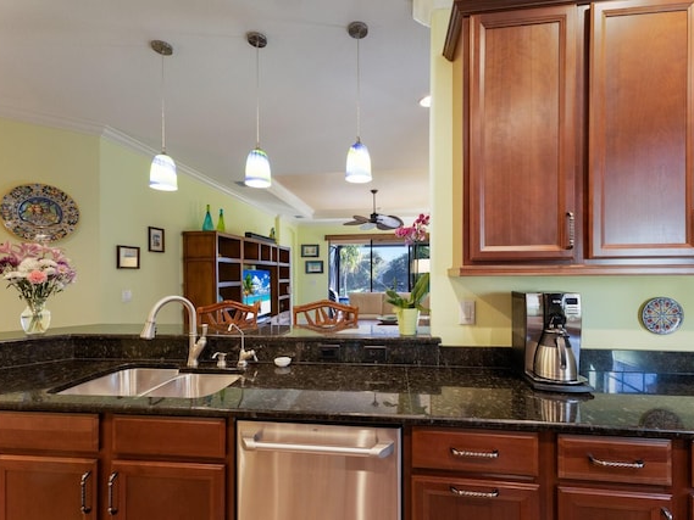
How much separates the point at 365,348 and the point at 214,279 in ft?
8.55

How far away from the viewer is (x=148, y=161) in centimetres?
340

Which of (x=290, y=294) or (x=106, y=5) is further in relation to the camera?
(x=290, y=294)

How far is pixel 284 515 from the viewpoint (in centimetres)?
116

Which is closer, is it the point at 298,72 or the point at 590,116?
the point at 590,116

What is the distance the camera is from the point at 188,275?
3875mm

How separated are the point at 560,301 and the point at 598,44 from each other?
37.1 inches

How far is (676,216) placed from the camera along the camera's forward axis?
1.21m

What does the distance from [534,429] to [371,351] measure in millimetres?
794

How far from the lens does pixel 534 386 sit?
4.35ft

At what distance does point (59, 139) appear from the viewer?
2811 millimetres

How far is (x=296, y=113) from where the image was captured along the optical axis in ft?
8.57

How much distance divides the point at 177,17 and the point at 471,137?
1.48 meters

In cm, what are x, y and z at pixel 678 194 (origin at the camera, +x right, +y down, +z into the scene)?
(115, -23, 120)

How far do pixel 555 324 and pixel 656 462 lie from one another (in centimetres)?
50

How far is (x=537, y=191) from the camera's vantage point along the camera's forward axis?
128 centimetres

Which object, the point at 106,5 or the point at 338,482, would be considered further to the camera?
the point at 106,5

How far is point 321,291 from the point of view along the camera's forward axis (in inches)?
317

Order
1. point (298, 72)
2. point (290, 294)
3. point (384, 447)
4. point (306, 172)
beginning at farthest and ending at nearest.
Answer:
1. point (290, 294)
2. point (306, 172)
3. point (298, 72)
4. point (384, 447)

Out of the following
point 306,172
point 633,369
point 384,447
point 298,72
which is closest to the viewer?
point 384,447

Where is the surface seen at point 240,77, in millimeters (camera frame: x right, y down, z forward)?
(-633, -1096, 2144)

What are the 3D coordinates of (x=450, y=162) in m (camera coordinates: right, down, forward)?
(0.49, -0.46, 1.65)

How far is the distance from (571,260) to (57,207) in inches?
135
